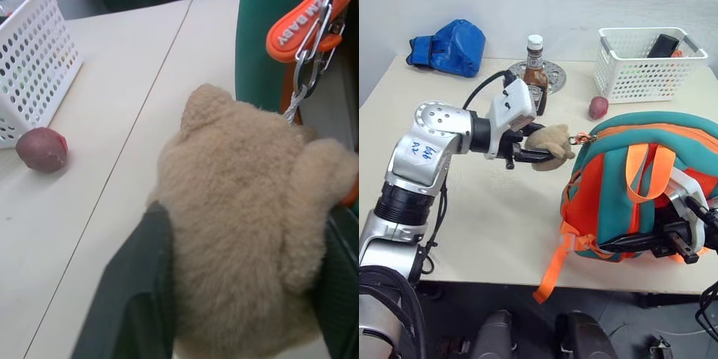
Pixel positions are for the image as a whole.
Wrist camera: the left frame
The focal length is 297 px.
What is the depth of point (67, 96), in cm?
52.5
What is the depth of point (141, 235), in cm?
6.8
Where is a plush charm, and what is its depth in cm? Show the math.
Location: (241, 246)
Opposite edges: (169, 215), (324, 253)
Apparent span = sqrt((324 - 169)^2 + (253 - 215)^2) = 160 px
Actual span ≈ 3.8 cm
Depth = focal length * actual span / apparent span = 297 * 3.8 / 160 = 7.1 cm
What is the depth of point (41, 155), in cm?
38.8
